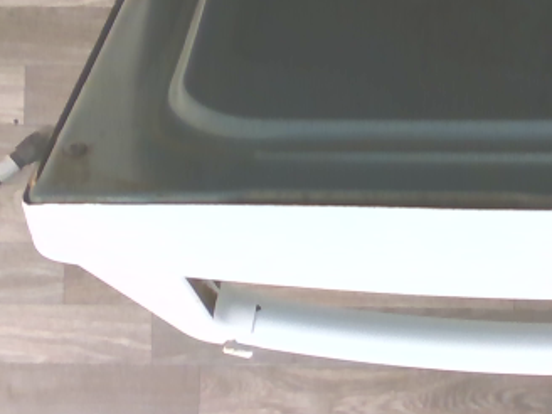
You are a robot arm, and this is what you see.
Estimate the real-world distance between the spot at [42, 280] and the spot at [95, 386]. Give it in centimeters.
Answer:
Roughly 13.1 cm
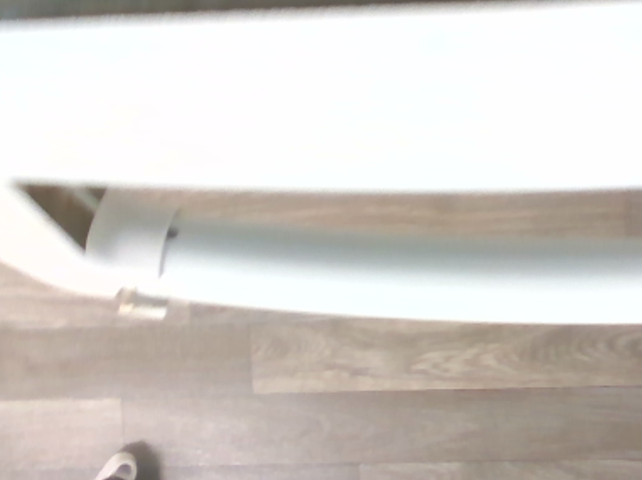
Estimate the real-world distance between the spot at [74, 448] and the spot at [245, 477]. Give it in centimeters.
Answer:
Roughly 16.4 cm
